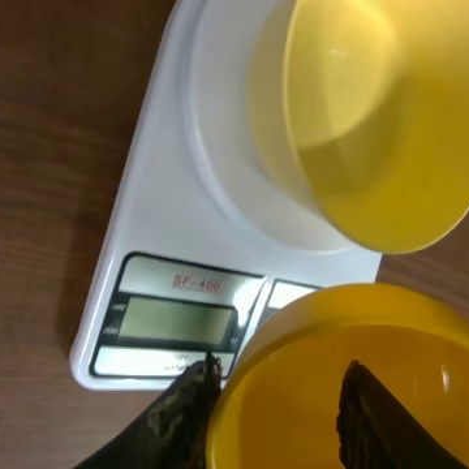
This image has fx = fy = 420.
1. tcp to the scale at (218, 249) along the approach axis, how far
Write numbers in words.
ten centimetres
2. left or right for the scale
left
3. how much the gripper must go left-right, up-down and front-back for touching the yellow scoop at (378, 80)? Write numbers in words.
right four centimetres, up five centimetres and forward fourteen centimetres
